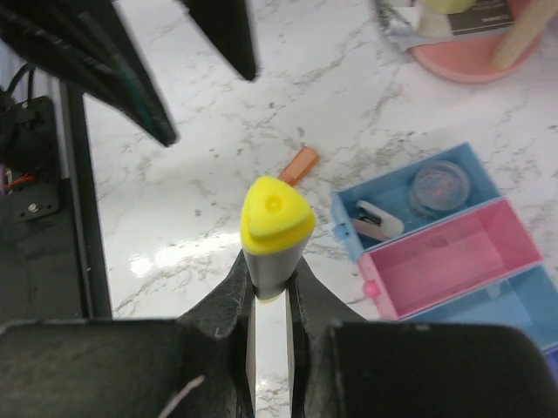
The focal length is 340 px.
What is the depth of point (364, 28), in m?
0.52
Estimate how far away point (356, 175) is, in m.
0.46
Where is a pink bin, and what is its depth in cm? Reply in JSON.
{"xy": [483, 246], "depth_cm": 41.7}
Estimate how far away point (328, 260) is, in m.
0.43
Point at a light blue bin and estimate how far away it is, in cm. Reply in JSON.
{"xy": [386, 191], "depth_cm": 43.8}
